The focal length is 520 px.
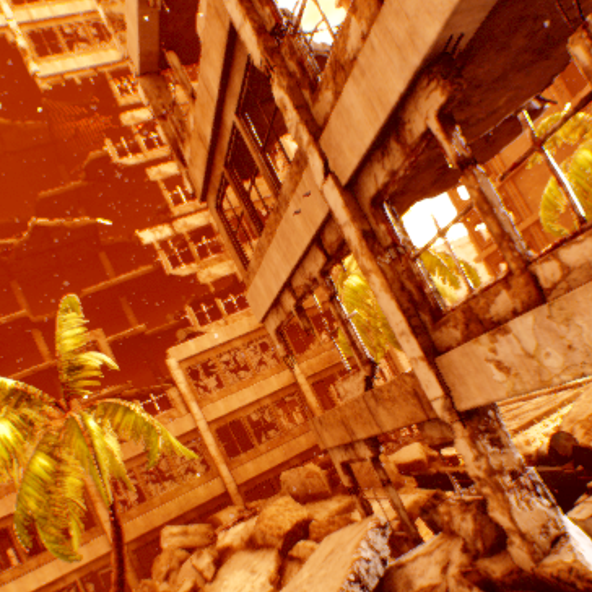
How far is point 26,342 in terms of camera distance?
2963 centimetres

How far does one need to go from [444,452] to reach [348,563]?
12.8 meters

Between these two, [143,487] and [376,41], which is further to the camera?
[143,487]

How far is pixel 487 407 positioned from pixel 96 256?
95.6 feet

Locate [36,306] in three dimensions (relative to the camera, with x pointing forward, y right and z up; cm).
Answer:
(3322, -1657, -90)

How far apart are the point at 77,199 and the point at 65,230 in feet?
13.9

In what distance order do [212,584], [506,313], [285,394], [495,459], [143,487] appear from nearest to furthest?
[506,313], [495,459], [212,584], [143,487], [285,394]

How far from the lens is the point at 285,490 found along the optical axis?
17.6m

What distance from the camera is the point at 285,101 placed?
699cm

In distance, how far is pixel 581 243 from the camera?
409 centimetres

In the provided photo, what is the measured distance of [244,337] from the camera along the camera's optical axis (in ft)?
78.9

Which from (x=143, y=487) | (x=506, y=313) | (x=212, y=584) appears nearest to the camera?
(x=506, y=313)

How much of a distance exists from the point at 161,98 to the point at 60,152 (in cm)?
2214

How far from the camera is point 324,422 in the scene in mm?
9821

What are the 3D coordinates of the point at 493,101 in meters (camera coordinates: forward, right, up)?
(6.68, 2.36, 2.25)

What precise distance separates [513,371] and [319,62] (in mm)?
7025

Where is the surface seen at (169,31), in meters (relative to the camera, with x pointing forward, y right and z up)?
(11.93, -2.68, 5.44)

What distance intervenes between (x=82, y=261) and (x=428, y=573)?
28.7 metres

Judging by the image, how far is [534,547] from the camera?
5526mm

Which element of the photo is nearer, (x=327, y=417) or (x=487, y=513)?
(x=487, y=513)

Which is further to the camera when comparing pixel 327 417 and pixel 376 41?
pixel 327 417

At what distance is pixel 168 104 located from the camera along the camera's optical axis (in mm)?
12398

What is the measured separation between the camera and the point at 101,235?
35.6 m
